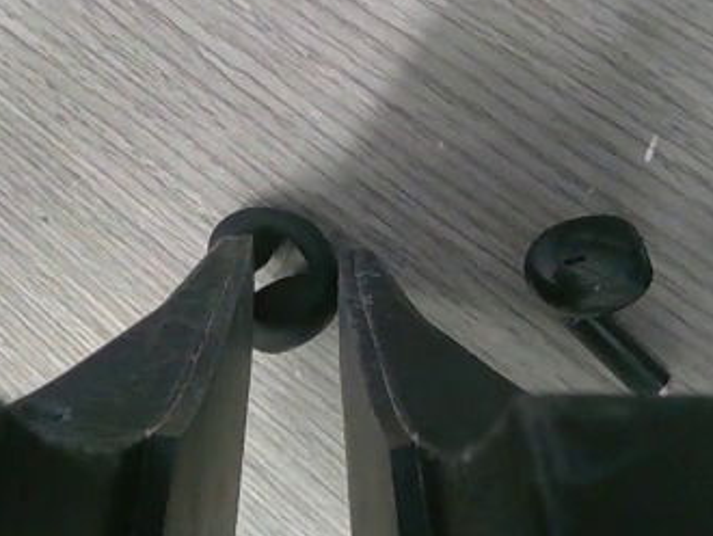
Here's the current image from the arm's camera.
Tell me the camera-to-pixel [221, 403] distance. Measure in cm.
Close to 10.2 centimeters.

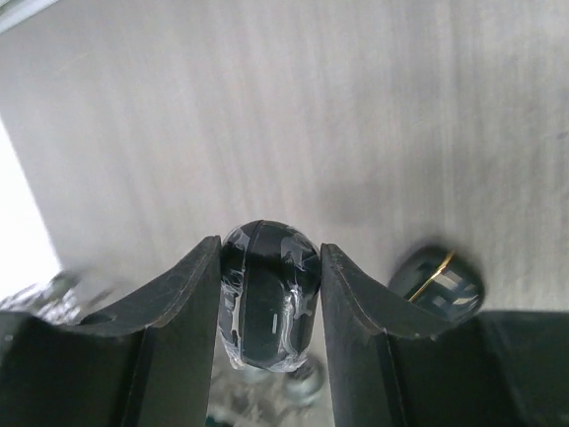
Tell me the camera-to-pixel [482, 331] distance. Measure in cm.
Close to 3.4 centimeters.

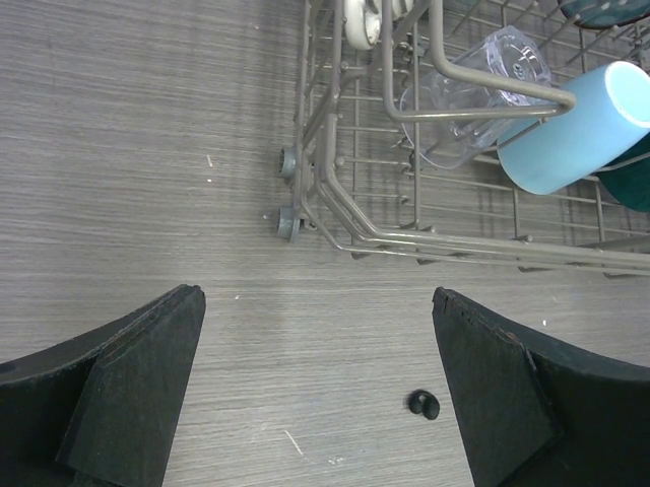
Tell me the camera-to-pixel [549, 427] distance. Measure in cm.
Close to 7.2 centimeters.

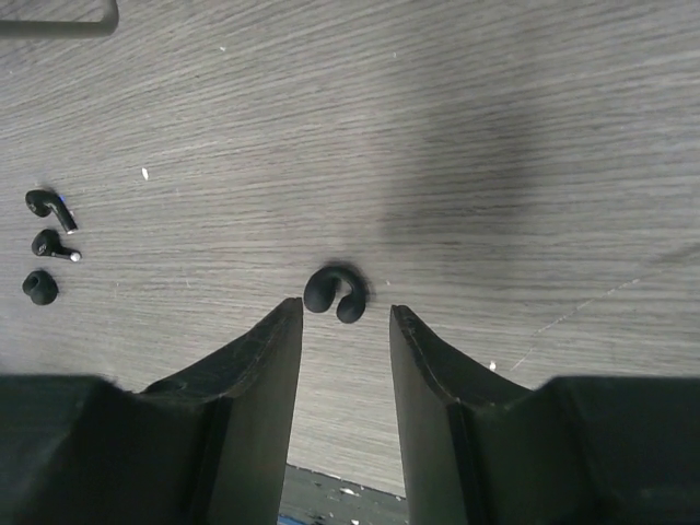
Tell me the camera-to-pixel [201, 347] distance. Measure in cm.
Close to 25.5 centimeters.

